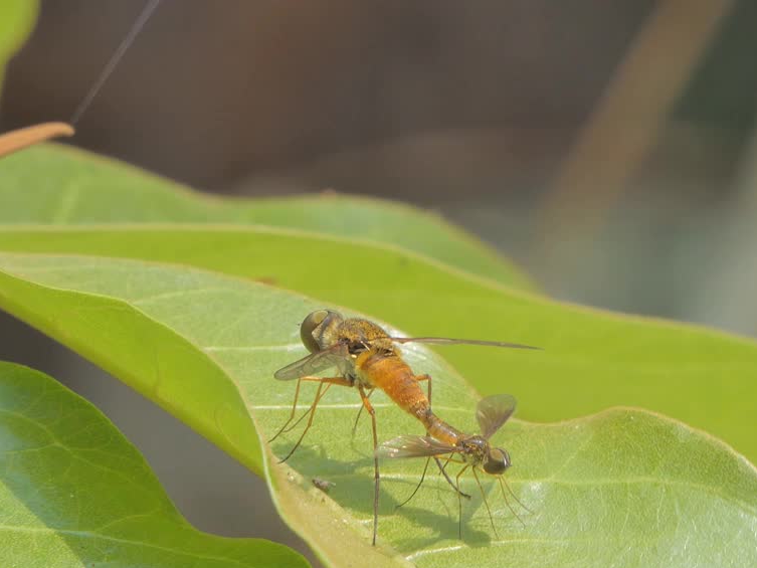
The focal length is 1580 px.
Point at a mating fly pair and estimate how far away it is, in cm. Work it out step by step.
Location: (403, 386)
Edge pixels: (303, 343), (509, 463)
Span in the image = sqrt((509 - 303)^2 + (463 - 343)^2) = 238 px
Physical span ≈ 1.3 cm
Depth = focal length * physical span / span in the image = 1580 * 1.3 / 238 = 8.6 cm
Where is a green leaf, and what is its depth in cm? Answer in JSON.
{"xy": [578, 562], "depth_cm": 7.2}
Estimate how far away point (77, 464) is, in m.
0.073
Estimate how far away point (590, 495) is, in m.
0.074
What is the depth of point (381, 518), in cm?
7.5
